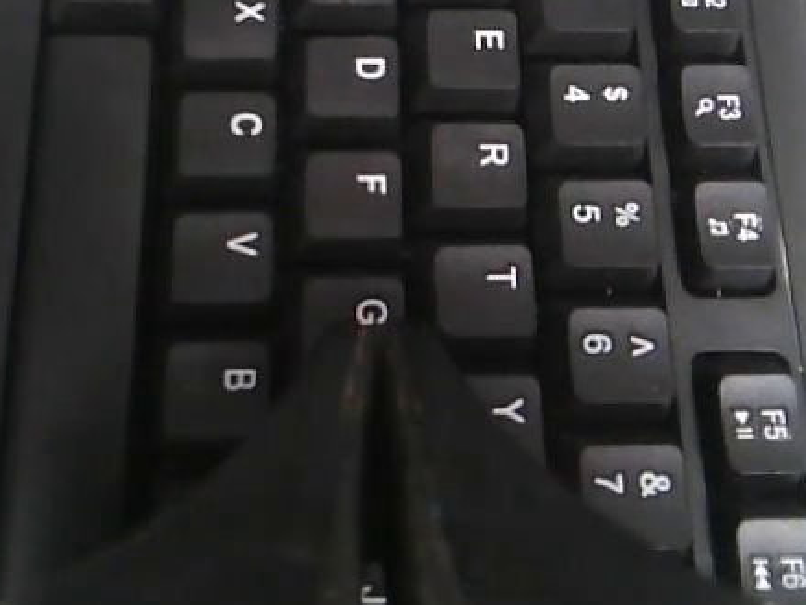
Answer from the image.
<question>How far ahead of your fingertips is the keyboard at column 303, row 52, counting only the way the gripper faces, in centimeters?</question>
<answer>Around 3.9 centimeters forward.</answer>
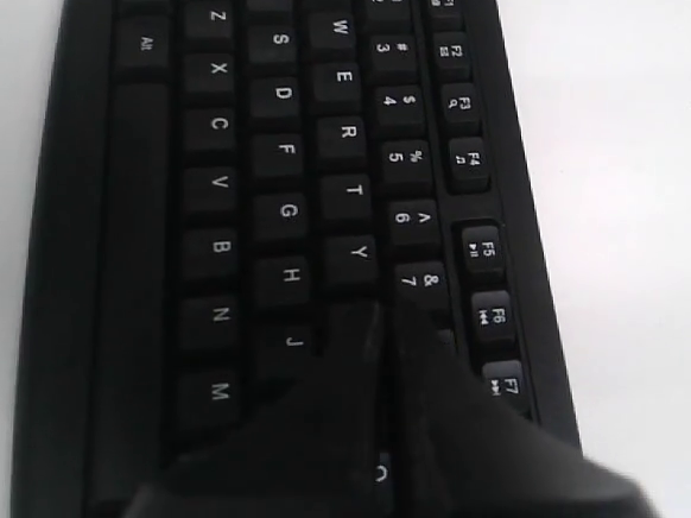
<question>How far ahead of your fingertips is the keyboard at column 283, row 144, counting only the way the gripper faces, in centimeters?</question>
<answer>Around 6.8 centimeters forward.</answer>
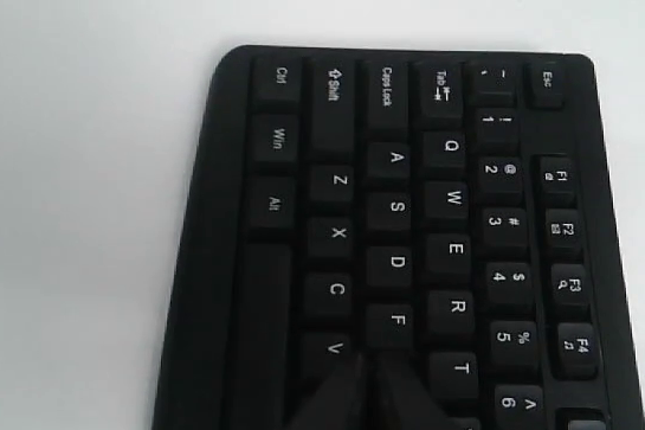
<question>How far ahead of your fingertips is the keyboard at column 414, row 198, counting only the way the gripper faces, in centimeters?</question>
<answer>Around 8.9 centimeters forward.</answer>
